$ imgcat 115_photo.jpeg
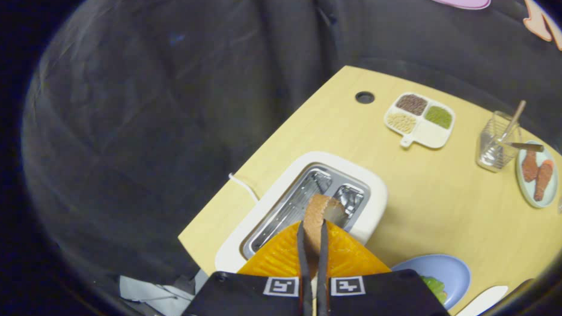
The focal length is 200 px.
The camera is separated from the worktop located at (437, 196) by 27.3 centimeters.
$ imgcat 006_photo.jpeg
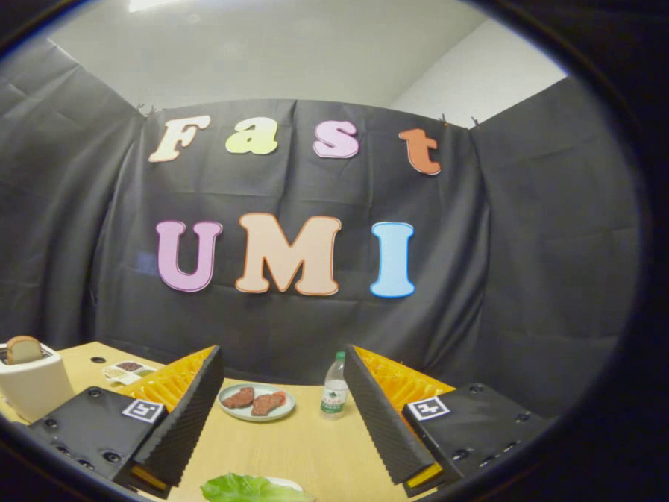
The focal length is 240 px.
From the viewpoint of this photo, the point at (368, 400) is 9.8 centimeters away.
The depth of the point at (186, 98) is 148.9 centimeters.
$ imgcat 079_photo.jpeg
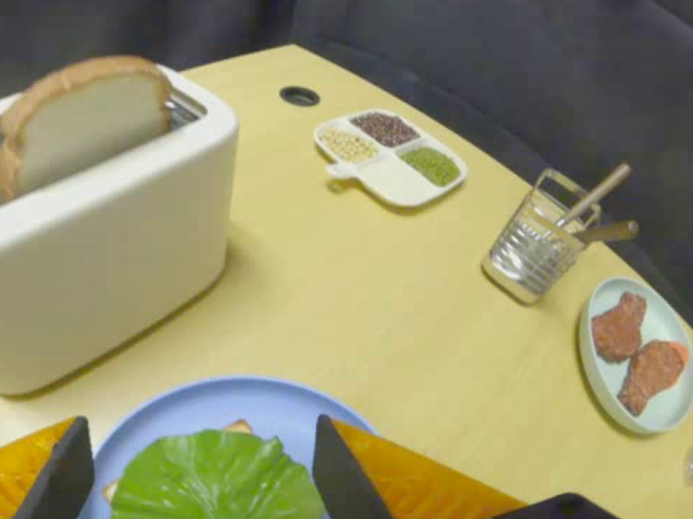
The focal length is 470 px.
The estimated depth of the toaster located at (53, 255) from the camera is 18.5 centimeters.
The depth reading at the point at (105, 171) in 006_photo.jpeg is 70.1 centimeters.
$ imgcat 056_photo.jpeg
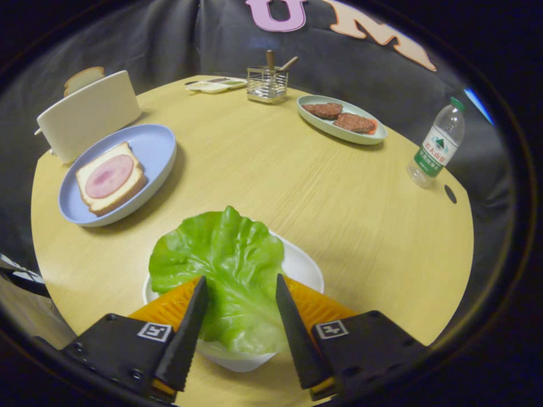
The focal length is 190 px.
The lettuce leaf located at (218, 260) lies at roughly 14.1 centimeters from the camera.
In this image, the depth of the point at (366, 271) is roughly 17.0 centimeters.
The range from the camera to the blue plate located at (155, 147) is 23.2 centimeters.
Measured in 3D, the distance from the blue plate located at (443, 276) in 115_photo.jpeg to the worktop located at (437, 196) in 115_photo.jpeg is 17.9 centimeters.
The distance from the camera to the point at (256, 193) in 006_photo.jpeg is 86.6 centimeters.
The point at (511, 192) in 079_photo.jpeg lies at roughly 57.7 centimeters from the camera.
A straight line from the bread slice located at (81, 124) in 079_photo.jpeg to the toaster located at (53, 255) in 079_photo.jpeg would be 7.2 centimeters long.
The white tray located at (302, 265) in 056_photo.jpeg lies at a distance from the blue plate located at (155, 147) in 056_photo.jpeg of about 27.2 centimeters.
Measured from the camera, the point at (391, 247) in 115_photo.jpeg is 26.2 centimeters away.
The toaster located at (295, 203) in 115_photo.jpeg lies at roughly 20.8 centimeters from the camera.
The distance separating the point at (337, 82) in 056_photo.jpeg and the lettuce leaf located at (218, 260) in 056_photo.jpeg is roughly 70.5 centimeters.
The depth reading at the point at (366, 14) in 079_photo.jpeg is 73.6 centimeters.
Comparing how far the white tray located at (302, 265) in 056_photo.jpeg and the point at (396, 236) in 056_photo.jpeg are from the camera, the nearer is the white tray located at (302, 265) in 056_photo.jpeg.
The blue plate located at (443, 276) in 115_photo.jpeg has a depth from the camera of 17.6 centimeters.
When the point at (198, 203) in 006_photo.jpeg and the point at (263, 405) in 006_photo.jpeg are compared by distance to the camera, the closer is the point at (263, 405) in 006_photo.jpeg.
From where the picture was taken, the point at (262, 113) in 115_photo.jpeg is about 68.3 centimeters away.
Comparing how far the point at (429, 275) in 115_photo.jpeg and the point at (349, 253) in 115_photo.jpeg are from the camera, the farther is the point at (429, 275) in 115_photo.jpeg.
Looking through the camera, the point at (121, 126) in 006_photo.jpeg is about 73.5 centimeters away.
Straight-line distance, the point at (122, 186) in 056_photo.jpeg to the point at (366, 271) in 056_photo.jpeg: 30.1 centimeters.
